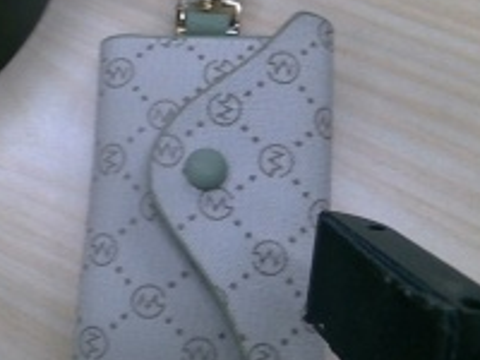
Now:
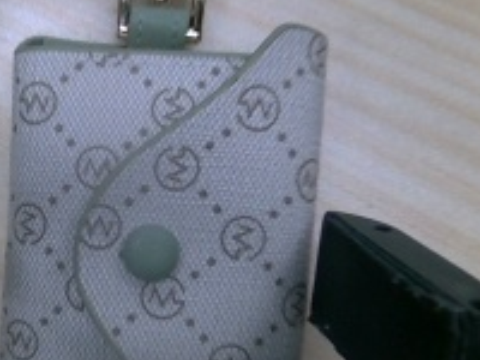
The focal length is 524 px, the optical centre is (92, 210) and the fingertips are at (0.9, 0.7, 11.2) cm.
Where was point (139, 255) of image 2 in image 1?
[198, 170]
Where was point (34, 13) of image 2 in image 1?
[113, 24]
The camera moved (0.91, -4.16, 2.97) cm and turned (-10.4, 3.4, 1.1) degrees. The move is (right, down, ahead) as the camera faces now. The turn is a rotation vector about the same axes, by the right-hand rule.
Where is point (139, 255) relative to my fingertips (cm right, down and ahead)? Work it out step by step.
Same point in image 1: (198, 170)
Lens distortion: small
Without the rotation = (198, 170) rotated by (10.4, -3.4, -1.1) degrees = (167, 71)
Disparity in y = 71 - 255 = -184 px
Pixels from centre = 71 - 210 = -139 px
Depth = (focal length · move down - pixels from centre · move ahead) / disparity = (524 · (-4.16) - (-139) · 2.97) / (-184) = (-2179.84 - (-412.83)) / (-184) = -1767.01 / (-184) = 9.6 cm
Right of the camera = (x - centre x) · depth / focal length = (139 - 92) · 9.6 / 524 = 0.9 cm
Down from the camera = (y - centre y) · depth / focal length = (255 - 210) · 9.6 / 524 = 0.8 cm
Offset = (right, down, depth) - fingertips = (0.9, 0.8, 9.6) - (0.9, 0.7, 11.2) = (0.0, 0.1, -1.6) cm
Between the fingers? yes
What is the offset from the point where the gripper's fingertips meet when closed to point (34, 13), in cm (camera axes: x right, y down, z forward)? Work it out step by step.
Same point in image 1: (113, 24)
Lens distortion: small
Without the rotation = (113, 24) rotated by (10.4, -3.4, -1.1) degrees = (77, -92)
Disparity in y = -92 - 13 = -105 px
Pixels from centre = -92 - 210 = -302 px
Depth = (focal length · move down - pixels from centre · move ahead) / disparity = (524 · (-4.16) - (-302) · 2.97) / (-105) = (-2179.84 - (-896.94)) / (-105) = -1282.9 / (-105) = 12.2 cm
Right of the camera = (x - centre x) · depth / focal length = (34 - 92) · 12.2 / 524 = -1.4 cm
Down from the camera = (y - centre y) · depth / focal length = (13 - 210) · 12.2 / 524 = -4.6 cm
Offset = (right, down, depth) - fingertips = (-1.4, -4.6, 12.2) - (0.9, 0.7, 11.2) = (-2.3, -5.3, 1.0) cm
Between the fingers? no
